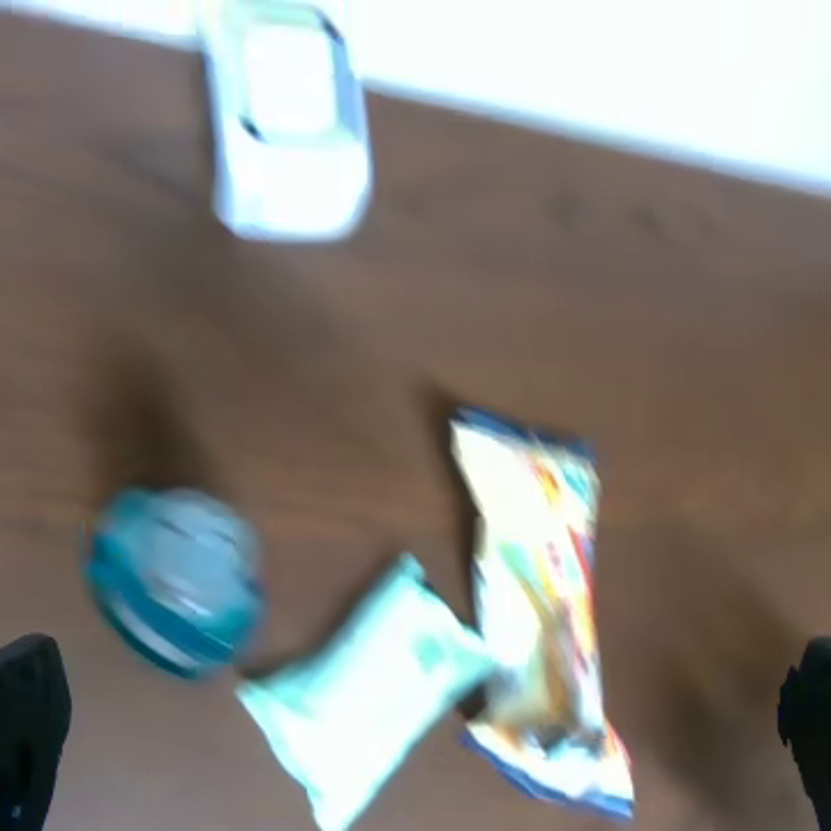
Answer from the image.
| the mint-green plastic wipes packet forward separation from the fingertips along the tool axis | 20 cm |
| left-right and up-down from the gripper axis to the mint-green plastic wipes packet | left by 4 cm, down by 22 cm |
